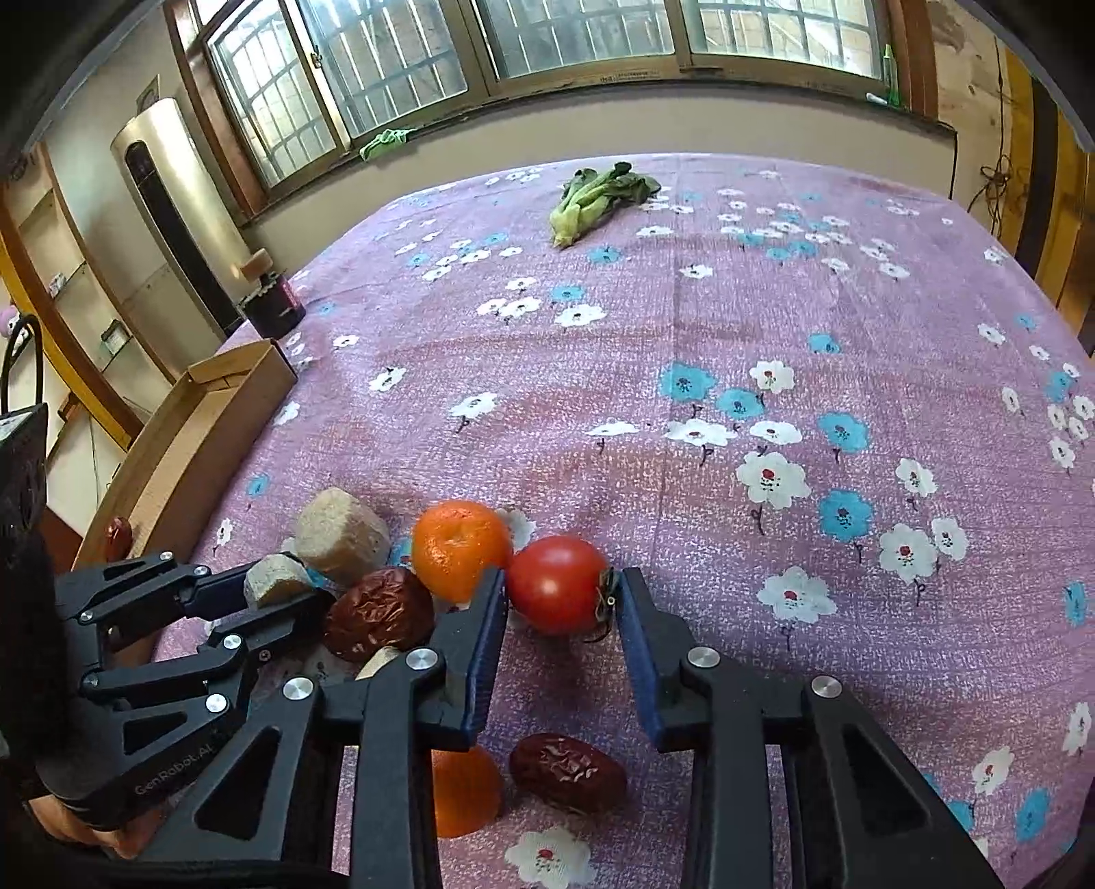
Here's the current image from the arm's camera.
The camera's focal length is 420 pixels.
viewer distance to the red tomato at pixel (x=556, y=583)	0.109 m
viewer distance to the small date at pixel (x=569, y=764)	0.089 m
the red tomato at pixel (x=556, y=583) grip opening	0.027 m
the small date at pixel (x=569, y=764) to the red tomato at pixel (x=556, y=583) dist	0.050 m
